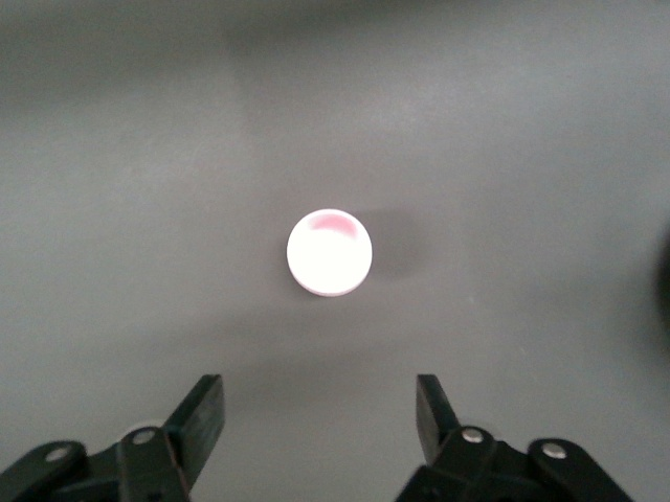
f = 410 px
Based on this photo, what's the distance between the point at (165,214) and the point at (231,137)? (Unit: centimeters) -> About 11.1 cm.
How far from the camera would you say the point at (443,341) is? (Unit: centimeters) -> About 45.3 cm.
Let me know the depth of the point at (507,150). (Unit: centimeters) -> About 42.0 cm.
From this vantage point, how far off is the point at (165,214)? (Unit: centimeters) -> About 44.0 cm.
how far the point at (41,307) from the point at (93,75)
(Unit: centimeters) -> About 26.7 cm.
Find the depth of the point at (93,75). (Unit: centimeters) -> About 42.0 cm.
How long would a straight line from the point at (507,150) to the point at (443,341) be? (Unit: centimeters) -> About 21.7 cm.
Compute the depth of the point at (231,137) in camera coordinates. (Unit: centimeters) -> About 42.6 cm.
